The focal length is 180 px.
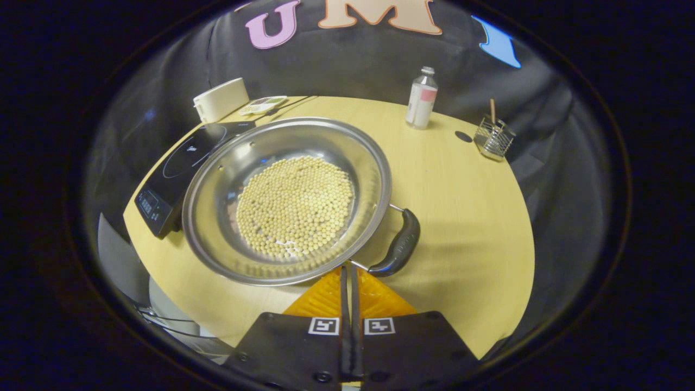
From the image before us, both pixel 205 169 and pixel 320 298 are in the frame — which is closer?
pixel 320 298

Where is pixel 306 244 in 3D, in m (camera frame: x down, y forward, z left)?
(0.063, 0.204, 0.052)

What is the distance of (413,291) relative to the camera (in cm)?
17.4

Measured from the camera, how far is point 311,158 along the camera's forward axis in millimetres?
285

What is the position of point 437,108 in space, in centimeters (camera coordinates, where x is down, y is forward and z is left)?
(-36.1, 46.3, -30.9)

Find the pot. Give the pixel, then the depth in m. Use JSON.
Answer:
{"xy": [287, 198], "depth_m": 0.245}

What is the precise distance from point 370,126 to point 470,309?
46.4 cm

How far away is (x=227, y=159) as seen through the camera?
0.225 m

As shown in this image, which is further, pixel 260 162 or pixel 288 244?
pixel 260 162

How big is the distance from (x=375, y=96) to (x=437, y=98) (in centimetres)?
21.6

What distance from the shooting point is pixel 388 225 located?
231 millimetres

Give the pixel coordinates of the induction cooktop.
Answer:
[179,168]

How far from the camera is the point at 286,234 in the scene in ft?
0.693

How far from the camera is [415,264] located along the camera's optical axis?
0.196 metres

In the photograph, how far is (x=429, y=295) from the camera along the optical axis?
168 mm

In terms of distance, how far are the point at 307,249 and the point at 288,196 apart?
9.7cm

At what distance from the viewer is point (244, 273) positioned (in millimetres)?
131

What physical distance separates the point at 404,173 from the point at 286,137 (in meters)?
0.219

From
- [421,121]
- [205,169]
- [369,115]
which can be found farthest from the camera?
[369,115]
